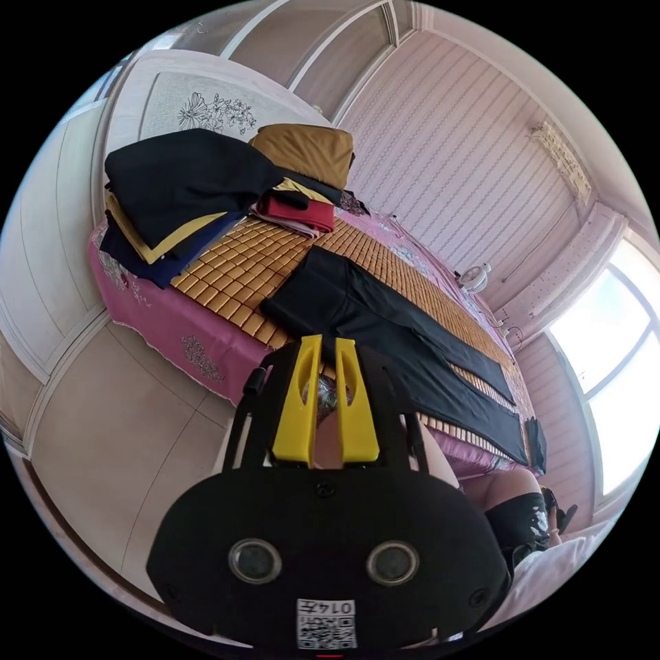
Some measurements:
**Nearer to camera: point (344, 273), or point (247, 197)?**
point (247, 197)

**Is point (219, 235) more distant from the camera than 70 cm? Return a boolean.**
false

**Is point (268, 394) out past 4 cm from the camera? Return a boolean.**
true

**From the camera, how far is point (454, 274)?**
approximately 180.4 cm

